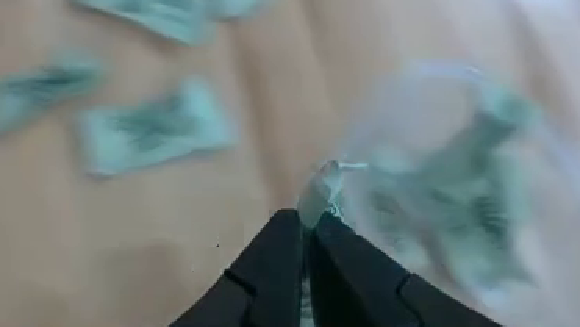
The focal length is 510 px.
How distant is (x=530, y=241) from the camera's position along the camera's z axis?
0.847 ft

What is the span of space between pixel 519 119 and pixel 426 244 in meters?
0.066

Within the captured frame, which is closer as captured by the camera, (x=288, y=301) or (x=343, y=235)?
(x=288, y=301)

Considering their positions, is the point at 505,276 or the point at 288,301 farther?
the point at 505,276

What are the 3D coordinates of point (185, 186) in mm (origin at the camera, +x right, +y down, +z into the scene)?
(-45, 10, 215)

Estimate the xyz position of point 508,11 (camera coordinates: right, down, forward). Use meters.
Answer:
(0.127, -0.088, 0.299)

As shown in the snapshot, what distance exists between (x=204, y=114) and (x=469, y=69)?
14.9 cm

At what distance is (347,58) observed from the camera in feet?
0.843

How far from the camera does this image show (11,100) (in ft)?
0.644

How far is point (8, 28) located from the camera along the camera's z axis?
0.691 ft

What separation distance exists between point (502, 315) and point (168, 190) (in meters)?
0.163

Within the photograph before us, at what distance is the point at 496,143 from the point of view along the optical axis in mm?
224

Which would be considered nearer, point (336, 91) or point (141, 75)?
point (141, 75)

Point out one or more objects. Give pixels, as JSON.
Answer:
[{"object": "packet", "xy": [319, 191]}]

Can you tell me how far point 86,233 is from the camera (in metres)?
0.198

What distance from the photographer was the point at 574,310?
25.5 cm

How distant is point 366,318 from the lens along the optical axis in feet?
0.226

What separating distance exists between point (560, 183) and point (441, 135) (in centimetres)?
7.2
